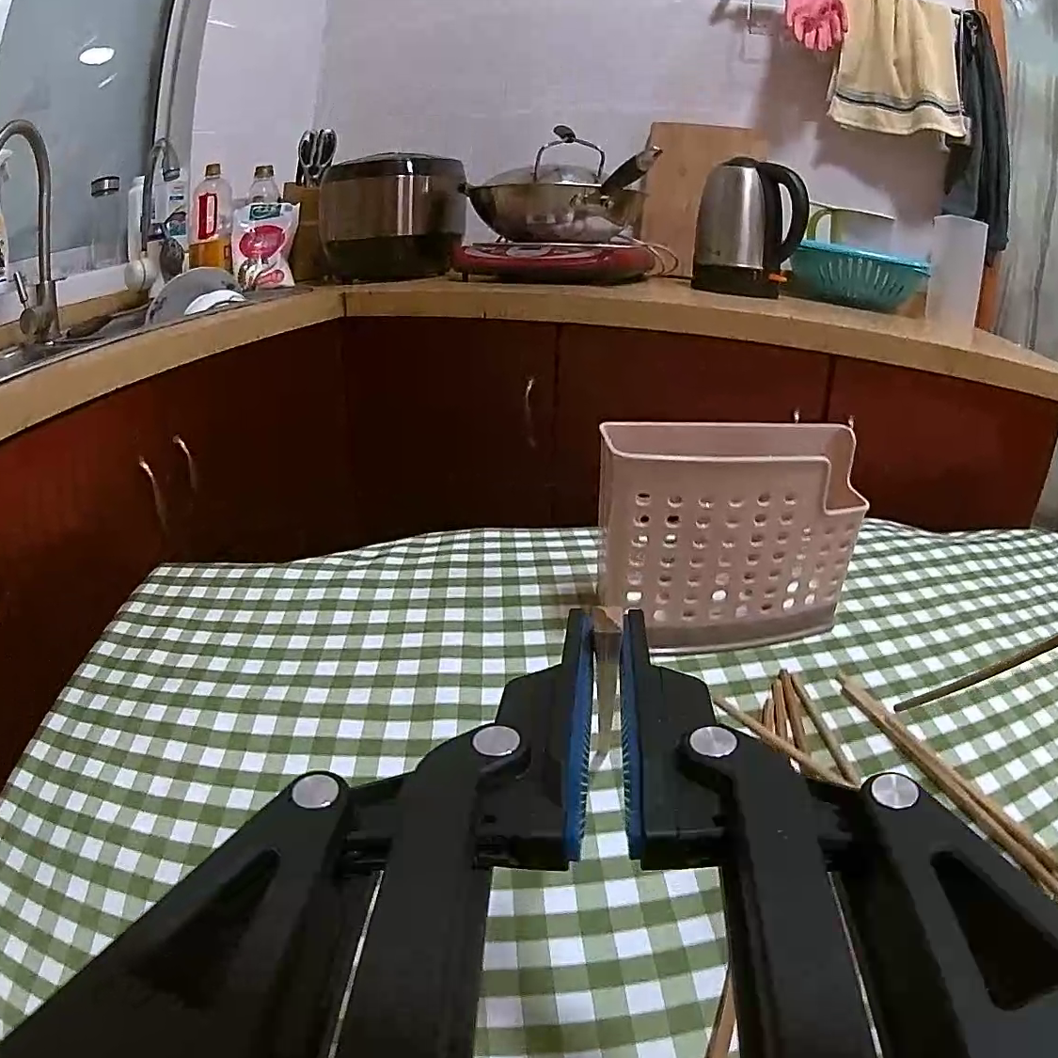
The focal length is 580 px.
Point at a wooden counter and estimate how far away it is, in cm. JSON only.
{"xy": [702, 317], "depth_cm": 69.6}
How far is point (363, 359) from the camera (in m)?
0.837
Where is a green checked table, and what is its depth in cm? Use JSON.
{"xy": [278, 679], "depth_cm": 32.6}
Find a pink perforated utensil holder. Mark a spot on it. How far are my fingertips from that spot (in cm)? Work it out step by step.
Where the fingertips would meet: at (606, 637), depth ≈ 13.1 cm
Pink perforated utensil holder: at (725, 533), depth ≈ 35.2 cm
Ahead = object depth − fingertip depth = 35.2 − 13.1 = 22.1 cm
Right of the fingertips ≈ 7.3 cm
Down from the fingertips ≈ -0.6 cm
Total distance = √(ahead² + right² + down²) = √(22.1² + 7.3² + (-0.6)²) = 23.3 cm
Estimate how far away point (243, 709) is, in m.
0.293
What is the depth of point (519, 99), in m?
1.126
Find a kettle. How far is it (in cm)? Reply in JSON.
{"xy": [749, 228], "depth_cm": 83.1}
